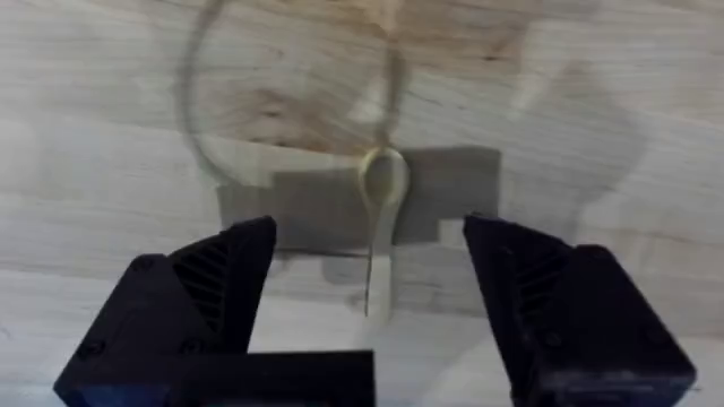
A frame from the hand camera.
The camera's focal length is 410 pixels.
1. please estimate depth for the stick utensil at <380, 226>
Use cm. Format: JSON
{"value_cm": 21.9}
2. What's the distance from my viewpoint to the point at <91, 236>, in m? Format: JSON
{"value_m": 0.217}
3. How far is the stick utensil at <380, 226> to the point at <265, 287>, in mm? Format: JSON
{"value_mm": 76}
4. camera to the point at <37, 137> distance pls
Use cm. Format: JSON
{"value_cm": 19.4}
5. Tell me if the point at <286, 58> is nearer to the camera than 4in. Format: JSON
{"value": false}
